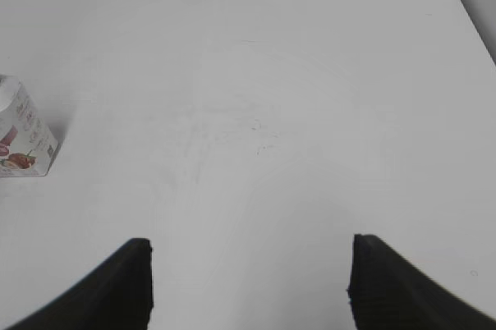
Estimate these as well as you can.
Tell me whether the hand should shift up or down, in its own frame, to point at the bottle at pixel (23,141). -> Down
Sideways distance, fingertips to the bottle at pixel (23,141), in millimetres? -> 226 mm left
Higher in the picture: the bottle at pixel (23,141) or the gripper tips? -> The bottle at pixel (23,141)
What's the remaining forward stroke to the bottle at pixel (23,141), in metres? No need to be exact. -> Roughly 0.30 m
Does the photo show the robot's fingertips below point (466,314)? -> No
